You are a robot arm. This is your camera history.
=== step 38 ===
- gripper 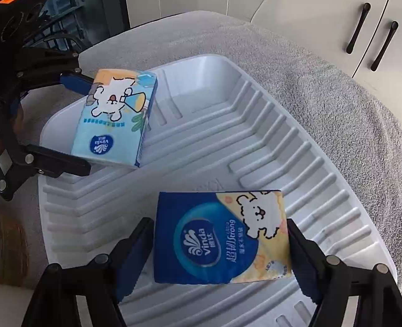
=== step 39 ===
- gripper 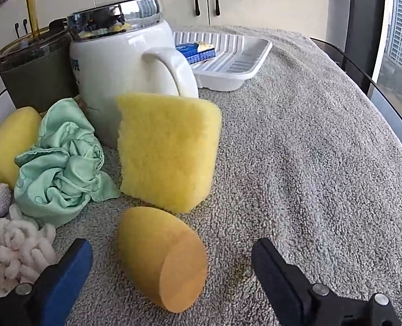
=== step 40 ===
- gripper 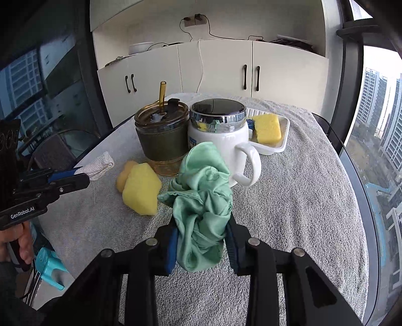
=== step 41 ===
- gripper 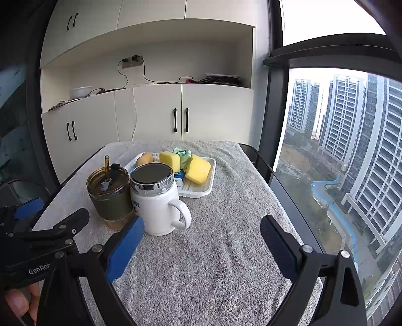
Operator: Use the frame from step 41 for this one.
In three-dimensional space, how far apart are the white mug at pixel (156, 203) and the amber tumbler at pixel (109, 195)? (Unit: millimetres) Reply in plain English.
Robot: Roughly 83mm in a straight line.
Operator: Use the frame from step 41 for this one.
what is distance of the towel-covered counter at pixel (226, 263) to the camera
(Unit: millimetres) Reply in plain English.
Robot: About 228mm from the camera.
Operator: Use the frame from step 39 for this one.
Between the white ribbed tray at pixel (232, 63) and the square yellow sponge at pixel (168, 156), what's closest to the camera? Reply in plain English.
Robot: It's the square yellow sponge.
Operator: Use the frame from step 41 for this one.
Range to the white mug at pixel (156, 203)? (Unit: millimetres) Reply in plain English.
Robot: It's about 236mm away.
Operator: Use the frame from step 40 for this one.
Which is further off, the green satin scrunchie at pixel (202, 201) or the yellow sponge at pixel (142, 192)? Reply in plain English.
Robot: The yellow sponge.
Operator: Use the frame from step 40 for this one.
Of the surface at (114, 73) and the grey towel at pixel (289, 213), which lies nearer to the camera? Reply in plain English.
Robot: The grey towel at pixel (289, 213) is nearer the lens.
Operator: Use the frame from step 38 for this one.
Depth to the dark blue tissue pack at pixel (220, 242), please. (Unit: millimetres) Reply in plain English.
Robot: 92mm.
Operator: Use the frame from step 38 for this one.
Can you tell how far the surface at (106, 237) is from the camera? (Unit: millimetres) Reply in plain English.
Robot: The camera is 117mm from the surface at (106, 237).
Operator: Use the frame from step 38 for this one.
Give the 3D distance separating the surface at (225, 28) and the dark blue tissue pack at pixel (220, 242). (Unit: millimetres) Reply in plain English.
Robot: Approximately 364mm.
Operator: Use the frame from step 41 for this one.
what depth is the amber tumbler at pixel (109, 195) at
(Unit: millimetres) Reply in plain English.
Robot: It's 224mm away.
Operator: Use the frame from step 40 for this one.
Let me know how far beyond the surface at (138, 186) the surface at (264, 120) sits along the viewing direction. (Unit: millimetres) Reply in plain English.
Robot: I'd say 121mm.
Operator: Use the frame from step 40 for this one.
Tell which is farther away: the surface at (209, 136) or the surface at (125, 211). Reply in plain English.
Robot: Probably the surface at (125, 211).
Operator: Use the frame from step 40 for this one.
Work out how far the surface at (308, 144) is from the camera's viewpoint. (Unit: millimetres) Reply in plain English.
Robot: It's roughly 319mm from the lens.
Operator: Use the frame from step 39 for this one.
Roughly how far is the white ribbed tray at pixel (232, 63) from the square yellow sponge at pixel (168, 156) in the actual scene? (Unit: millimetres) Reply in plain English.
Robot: Just about 263mm.
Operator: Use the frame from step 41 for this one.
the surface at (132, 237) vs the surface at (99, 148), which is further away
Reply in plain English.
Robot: Probably the surface at (99, 148).
